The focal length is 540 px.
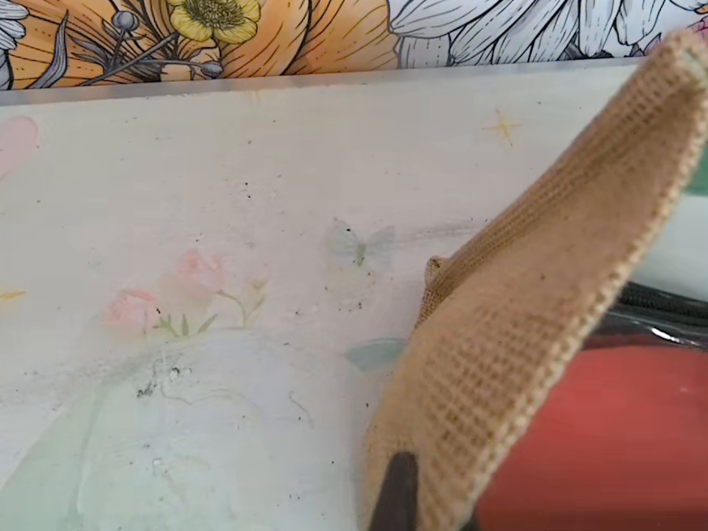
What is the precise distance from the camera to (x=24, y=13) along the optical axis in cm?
34.7

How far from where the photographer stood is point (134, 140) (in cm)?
36.1

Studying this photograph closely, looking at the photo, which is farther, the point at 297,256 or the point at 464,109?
the point at 464,109

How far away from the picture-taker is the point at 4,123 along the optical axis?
14.06 inches

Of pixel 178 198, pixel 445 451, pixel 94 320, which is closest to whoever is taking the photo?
pixel 445 451

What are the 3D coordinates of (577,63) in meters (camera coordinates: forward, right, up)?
(0.434, 0.193, 0.164)

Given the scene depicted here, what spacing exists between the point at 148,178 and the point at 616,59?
1.280 ft

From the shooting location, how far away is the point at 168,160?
1.172ft

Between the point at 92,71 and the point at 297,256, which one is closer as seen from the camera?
the point at 297,256

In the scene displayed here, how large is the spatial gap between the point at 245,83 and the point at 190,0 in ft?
0.215

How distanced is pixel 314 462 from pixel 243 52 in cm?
26.3

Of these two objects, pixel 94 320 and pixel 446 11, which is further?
pixel 446 11

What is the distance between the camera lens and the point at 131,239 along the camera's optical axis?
333 mm

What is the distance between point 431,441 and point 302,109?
0.323 m

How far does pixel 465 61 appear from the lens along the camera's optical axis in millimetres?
430

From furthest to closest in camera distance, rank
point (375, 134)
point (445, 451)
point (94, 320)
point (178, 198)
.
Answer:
point (375, 134), point (178, 198), point (94, 320), point (445, 451)

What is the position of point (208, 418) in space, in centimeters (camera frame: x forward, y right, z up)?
(29.6, -6.9, -6.8)

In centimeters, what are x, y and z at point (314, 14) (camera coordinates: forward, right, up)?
(37.4, -2.8, 16.7)

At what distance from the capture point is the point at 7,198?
33.8 cm

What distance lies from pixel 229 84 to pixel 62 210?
13.2 cm

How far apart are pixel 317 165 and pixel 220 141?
0.064 meters

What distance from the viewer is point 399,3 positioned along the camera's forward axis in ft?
1.230

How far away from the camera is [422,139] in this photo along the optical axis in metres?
0.380
